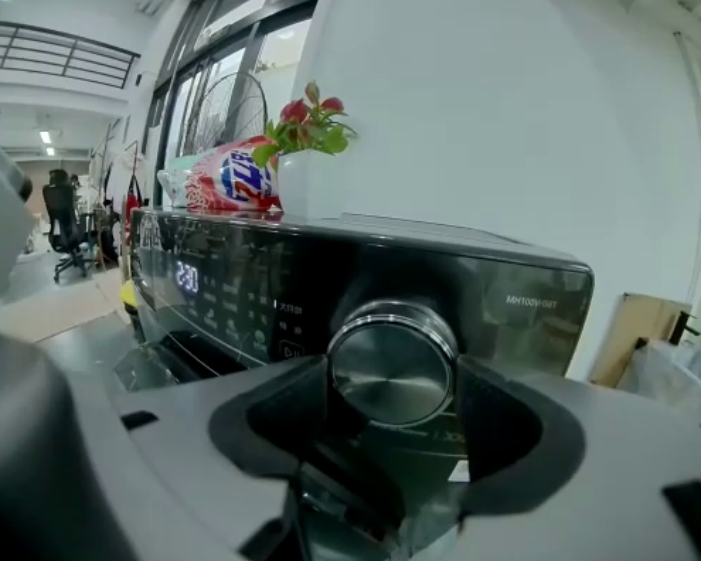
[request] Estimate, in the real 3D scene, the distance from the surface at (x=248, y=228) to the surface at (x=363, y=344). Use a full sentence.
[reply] Between the surface at (x=248, y=228) and the surface at (x=363, y=344), the distance is 3.9 inches.
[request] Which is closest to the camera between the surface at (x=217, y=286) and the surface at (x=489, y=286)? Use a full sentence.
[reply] Of the two, the surface at (x=217, y=286) and the surface at (x=489, y=286), the one nearest the camera is the surface at (x=489, y=286).
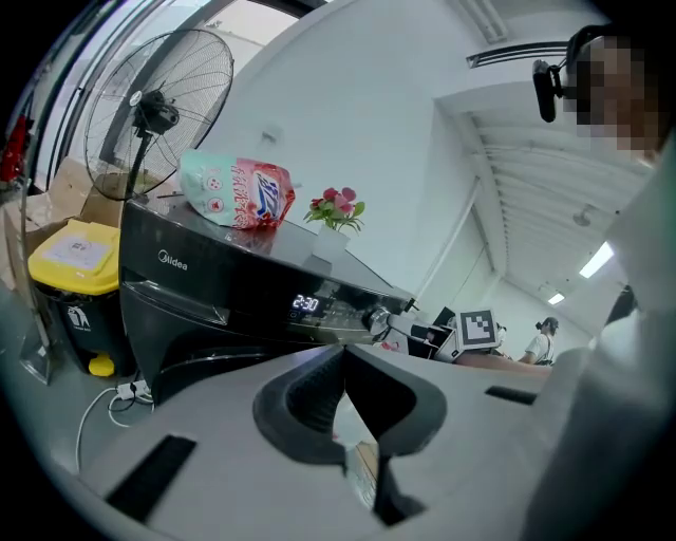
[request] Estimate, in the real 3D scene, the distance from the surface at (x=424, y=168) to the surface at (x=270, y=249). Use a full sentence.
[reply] Between the surface at (x=424, y=168) and the surface at (x=270, y=249), the distance is 57.4 inches.
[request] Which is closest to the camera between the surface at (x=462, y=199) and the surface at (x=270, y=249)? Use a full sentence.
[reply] Of the two, the surface at (x=462, y=199) and the surface at (x=270, y=249), the one nearest the camera is the surface at (x=270, y=249).
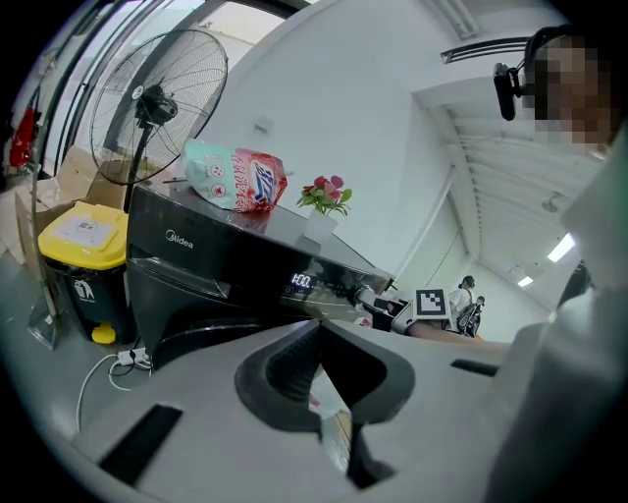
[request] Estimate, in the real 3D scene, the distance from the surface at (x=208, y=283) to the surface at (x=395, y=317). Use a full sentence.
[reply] Between the surface at (x=208, y=283) and the surface at (x=395, y=317), the distance is 12.9 inches.
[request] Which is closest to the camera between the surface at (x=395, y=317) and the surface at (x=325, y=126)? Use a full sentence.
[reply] Of the two, the surface at (x=395, y=317) and the surface at (x=325, y=126), the one nearest the camera is the surface at (x=395, y=317).
